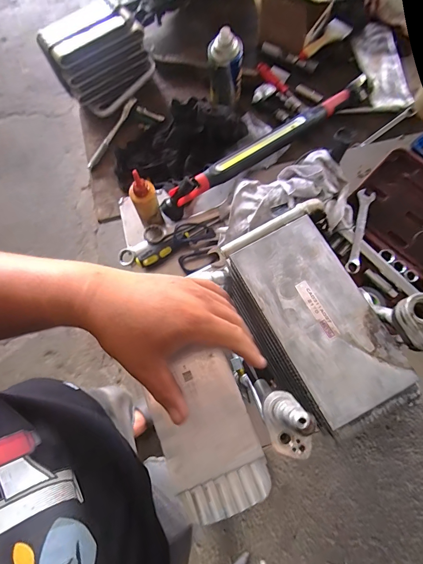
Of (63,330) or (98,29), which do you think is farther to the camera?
(63,330)

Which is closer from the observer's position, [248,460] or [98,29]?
[248,460]

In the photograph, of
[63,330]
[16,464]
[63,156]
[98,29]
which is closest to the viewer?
[16,464]

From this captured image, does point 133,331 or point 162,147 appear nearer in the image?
point 133,331

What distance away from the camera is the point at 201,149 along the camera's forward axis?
0.692m

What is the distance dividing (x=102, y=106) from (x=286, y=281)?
68.0 centimetres

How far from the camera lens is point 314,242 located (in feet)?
1.175

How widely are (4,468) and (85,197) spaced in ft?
4.953

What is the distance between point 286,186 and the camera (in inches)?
22.03

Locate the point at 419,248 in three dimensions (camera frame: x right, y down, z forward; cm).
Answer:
(37.2, -6.0, 58.7)

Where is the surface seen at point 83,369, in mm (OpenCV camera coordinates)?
(-512, 350, 1313)

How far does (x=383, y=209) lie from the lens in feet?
1.996

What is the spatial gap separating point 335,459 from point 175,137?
3.908 ft

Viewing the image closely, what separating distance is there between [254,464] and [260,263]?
0.200 metres

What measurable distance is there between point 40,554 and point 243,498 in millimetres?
170

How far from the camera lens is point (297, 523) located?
1144 mm

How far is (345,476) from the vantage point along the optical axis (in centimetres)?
117.0

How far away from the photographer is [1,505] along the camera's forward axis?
217 mm

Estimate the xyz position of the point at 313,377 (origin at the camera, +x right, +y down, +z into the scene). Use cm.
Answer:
(10.1, 9.5, 32.4)

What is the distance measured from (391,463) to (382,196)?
1028 millimetres

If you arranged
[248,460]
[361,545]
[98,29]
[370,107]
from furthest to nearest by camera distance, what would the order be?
[361,545] → [370,107] → [98,29] → [248,460]

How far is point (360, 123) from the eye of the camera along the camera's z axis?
730 millimetres

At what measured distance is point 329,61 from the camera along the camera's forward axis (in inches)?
30.23
